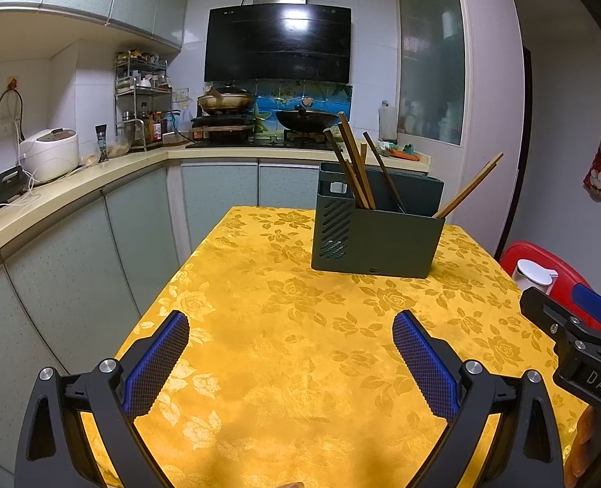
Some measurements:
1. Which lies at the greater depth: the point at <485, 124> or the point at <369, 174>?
The point at <485, 124>.
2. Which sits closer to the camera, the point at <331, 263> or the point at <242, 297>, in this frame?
The point at <242, 297>.
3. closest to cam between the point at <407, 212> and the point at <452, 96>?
The point at <407, 212>.
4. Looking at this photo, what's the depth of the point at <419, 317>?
12.5 inches.
